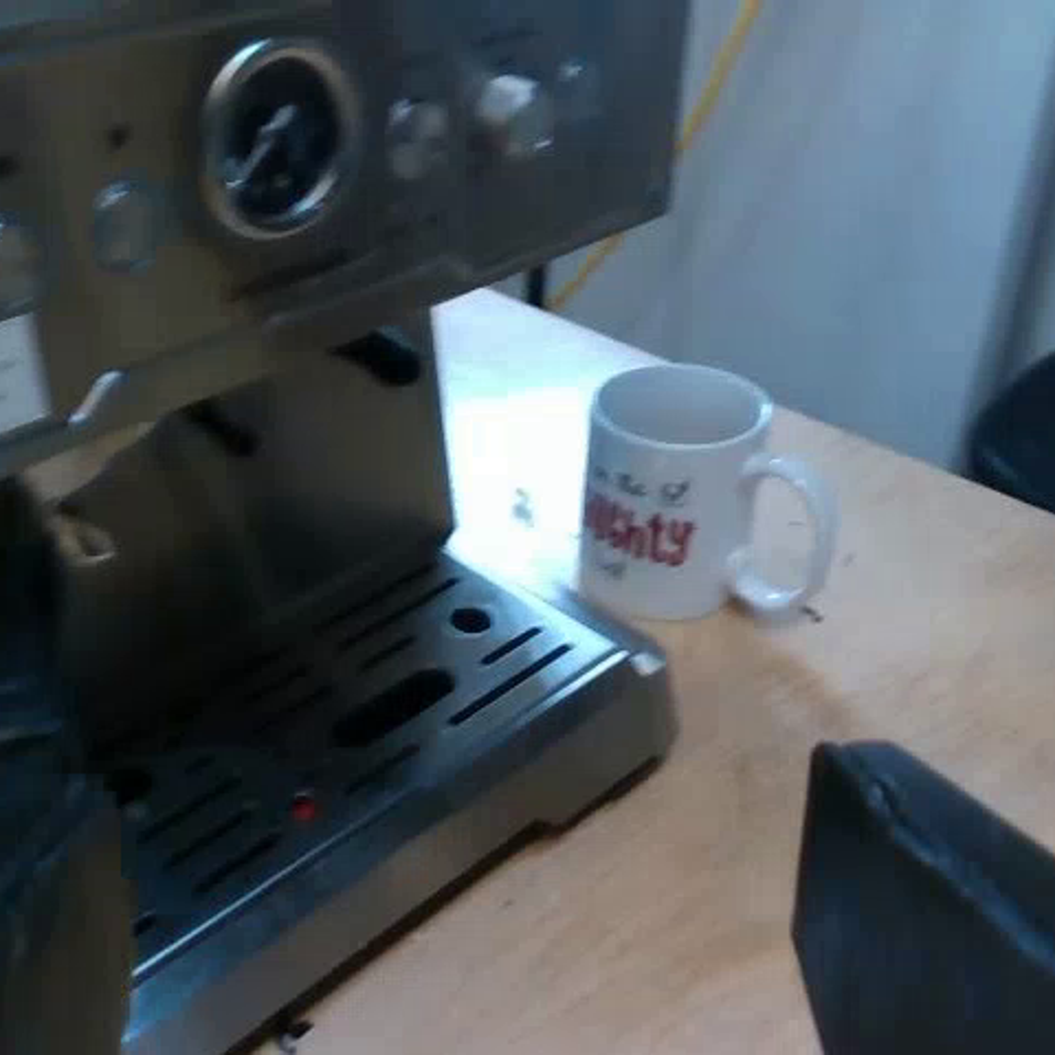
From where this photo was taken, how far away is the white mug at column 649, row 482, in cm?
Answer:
It's 57.9 cm away.
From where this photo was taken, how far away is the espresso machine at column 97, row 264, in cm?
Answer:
It's 29.2 cm away.
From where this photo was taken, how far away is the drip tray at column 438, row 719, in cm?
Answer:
It's 48.0 cm away.
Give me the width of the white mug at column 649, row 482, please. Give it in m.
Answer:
Close to 0.107 m.
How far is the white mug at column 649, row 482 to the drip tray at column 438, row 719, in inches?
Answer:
I get 6.5 in.
